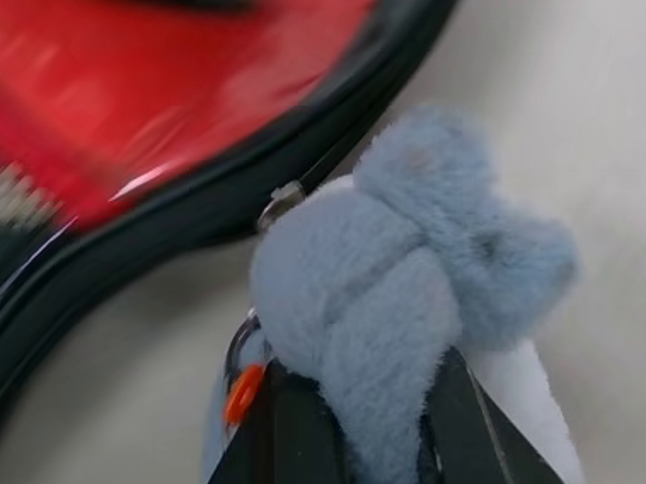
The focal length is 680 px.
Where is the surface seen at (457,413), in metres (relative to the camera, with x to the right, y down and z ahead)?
(0.014, 0.018, 0.069)

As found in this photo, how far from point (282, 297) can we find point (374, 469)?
23mm

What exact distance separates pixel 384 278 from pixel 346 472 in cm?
2.2

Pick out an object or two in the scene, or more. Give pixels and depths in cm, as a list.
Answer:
- fluffy charm (409, 253): 8.0 cm

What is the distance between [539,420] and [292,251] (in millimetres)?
43

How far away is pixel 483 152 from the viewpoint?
0.283 ft

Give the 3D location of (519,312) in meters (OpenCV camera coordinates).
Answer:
(0.024, 0.009, 0.084)

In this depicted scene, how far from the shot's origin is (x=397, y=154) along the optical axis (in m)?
0.086

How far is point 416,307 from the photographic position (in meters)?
0.075

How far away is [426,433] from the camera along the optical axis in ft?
0.221

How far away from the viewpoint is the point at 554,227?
0.090 meters

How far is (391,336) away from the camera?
72mm

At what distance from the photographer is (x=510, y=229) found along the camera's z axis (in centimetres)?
8.4

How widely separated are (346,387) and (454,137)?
3.4 cm

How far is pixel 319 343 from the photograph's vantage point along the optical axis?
0.247 ft
